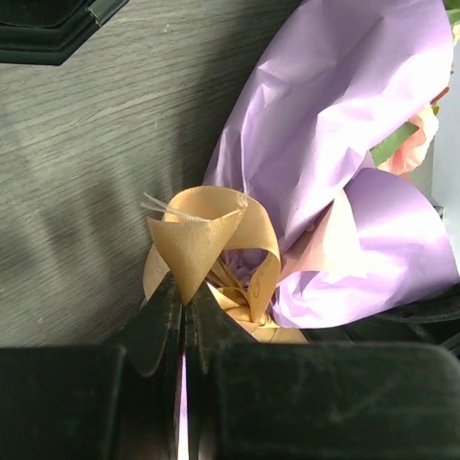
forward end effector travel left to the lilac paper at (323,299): 1.1 inches
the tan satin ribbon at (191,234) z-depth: 4.1 inches
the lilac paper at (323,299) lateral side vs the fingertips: Right
